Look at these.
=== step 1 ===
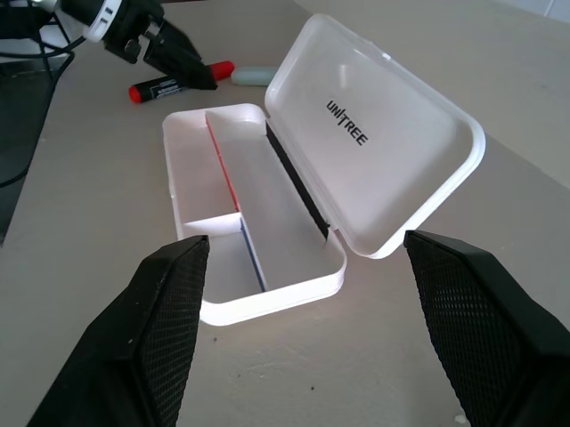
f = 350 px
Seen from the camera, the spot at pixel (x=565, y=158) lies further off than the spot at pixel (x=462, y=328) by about 0.236 metres.
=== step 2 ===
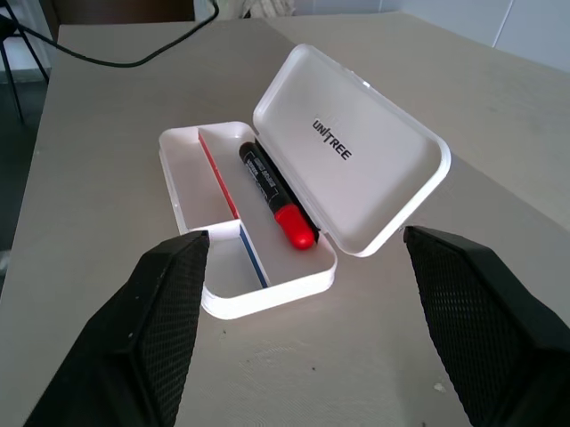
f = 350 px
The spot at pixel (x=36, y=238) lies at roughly 0.254 metres from the camera.
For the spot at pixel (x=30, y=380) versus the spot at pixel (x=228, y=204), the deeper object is the spot at pixel (x=228, y=204).
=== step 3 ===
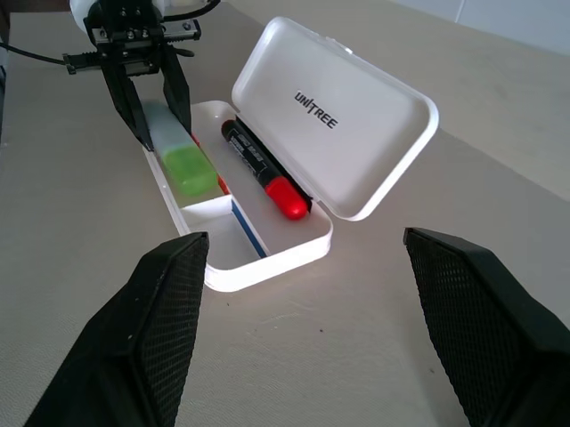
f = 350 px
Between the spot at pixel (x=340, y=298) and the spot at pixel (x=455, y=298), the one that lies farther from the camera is the spot at pixel (x=340, y=298).
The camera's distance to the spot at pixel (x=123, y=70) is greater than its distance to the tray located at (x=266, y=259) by 0.048 metres.
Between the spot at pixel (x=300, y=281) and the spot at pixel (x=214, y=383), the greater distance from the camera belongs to the spot at pixel (x=300, y=281).
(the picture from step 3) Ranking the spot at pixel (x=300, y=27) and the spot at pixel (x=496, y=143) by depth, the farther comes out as the spot at pixel (x=496, y=143).
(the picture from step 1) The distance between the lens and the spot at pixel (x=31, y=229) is 0.244 metres.
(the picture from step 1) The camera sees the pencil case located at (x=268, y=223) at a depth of 0.244 metres.
